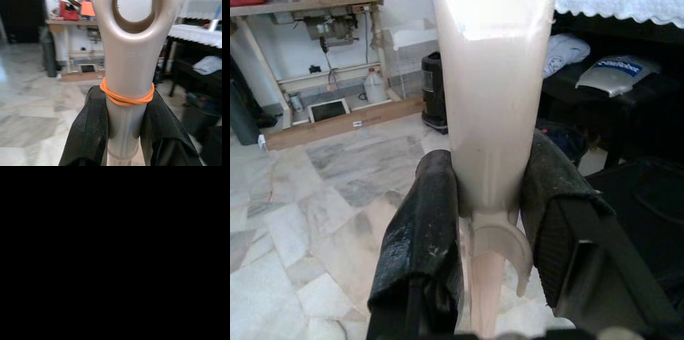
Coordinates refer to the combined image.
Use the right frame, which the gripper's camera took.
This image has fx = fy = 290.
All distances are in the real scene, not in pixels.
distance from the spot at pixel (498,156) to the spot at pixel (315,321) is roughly ninety-nine centimetres
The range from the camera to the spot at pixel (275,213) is one hundred twenty-one centimetres.
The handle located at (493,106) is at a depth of six centimetres.
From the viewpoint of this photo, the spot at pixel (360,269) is ninety-six centimetres away.
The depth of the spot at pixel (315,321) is eighty-four centimetres.
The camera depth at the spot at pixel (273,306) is eighty-eight centimetres.
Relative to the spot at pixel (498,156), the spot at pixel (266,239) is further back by one hundred two centimetres.
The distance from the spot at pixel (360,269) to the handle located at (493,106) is one hundred two centimetres.
